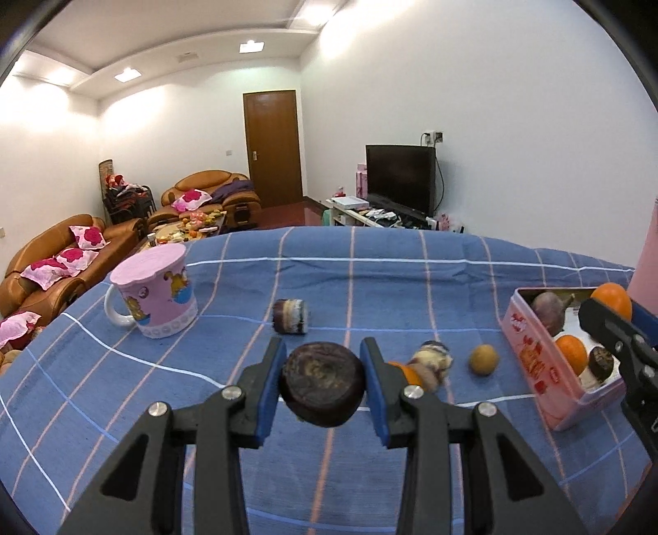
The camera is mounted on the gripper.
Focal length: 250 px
Query: After rotating the image a quarter turn to the right, would the small brown-yellow fruit at pixel <484, 359> sit below or above the pink mug?
Result: below
Query: If the arm reached for the image centre instead of the mottled fruit at pixel <430, 362>, which way would it be off from the mottled fruit at pixel <430, 362>, right or left?
Result: left
Query: Quick one: tapping the small brown-yellow fruit at pixel <484, 359> to move it nearer the pink mug. right or left side, as seen in the image?
Result: right
Query: If columns are counted from the image's left edge, is the dark brown round fruit at pixel <323, 383>'s column number minus the mottled fruit at pixel <430, 362>'s positive or negative?
Result: negative
Query: Reading the picture upward from its lower edge, which comes last, the pink mug or the dark brown round fruit at pixel <323, 383>?
Result: the pink mug
